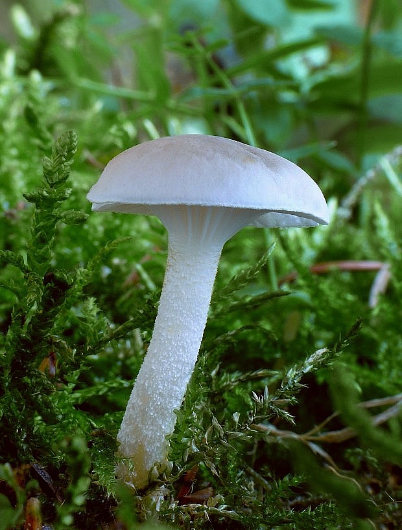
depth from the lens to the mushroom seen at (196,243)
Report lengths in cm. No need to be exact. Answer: 12 centimeters
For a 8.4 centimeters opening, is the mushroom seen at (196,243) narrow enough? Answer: yes
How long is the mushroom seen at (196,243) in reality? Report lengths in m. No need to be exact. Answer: 0.06 meters
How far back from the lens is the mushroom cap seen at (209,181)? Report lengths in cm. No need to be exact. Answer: 10 centimeters
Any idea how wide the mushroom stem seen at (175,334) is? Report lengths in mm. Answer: 8 millimeters
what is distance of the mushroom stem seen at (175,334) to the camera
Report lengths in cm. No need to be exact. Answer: 12 centimeters
